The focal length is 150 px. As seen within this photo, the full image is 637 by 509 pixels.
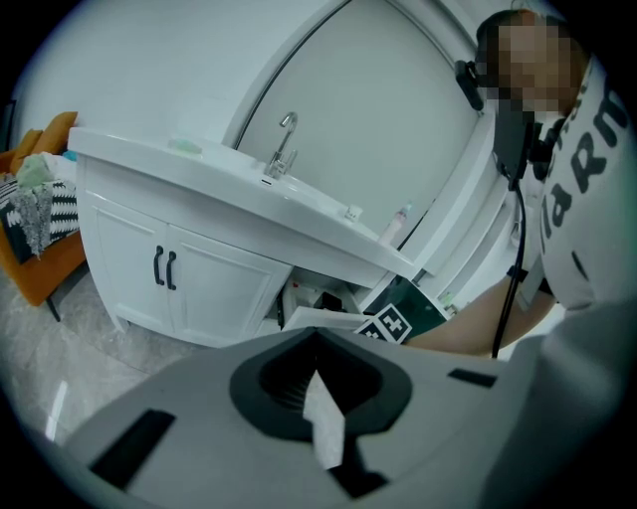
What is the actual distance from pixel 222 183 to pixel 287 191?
16.93 inches

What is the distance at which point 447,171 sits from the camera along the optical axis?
1.014m

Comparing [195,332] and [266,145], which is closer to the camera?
[195,332]

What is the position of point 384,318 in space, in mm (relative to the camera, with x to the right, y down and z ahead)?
(122, 114, 246)

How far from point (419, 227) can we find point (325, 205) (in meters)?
1.048

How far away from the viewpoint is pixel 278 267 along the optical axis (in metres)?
0.348

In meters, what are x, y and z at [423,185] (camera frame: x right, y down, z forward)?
(0.902, -0.596, 1.047)

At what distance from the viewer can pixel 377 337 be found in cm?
23.0

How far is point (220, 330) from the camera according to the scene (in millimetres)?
429

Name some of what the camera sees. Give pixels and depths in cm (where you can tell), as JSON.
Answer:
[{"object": "orange chair", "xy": [50, 259]}, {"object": "open drawer", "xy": [317, 303], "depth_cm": 45.8}, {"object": "tap", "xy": [284, 140], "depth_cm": 51.0}]

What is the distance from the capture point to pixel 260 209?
23.3 cm

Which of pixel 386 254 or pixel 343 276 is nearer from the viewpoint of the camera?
pixel 386 254

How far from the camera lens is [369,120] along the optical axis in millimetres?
714

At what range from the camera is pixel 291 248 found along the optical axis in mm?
323

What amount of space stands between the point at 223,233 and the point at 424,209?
5.060ft

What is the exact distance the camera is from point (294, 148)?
73.7cm

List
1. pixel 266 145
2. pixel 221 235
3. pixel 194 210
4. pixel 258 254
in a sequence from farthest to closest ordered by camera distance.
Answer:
1. pixel 266 145
2. pixel 258 254
3. pixel 221 235
4. pixel 194 210

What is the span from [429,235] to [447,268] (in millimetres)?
974
